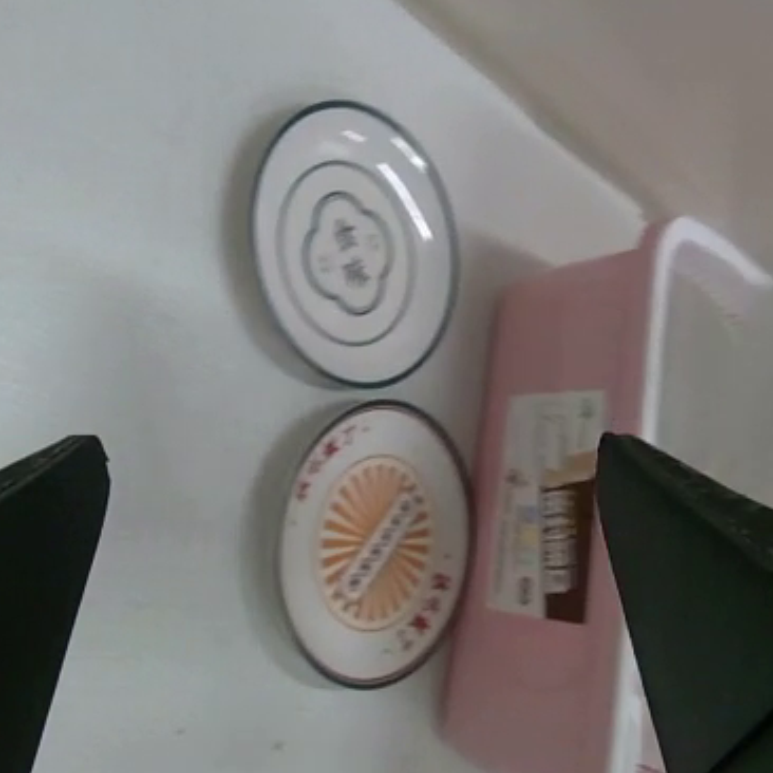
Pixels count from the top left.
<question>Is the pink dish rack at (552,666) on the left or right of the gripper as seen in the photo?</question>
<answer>Right, judging by the image.</answer>
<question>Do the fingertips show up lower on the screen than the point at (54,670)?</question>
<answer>No.</answer>
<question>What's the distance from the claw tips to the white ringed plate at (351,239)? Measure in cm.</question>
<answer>roughly 39.1 cm</answer>
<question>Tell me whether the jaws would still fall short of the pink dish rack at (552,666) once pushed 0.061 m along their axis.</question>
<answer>Yes</answer>
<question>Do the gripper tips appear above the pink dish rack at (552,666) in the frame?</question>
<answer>Yes.</answer>
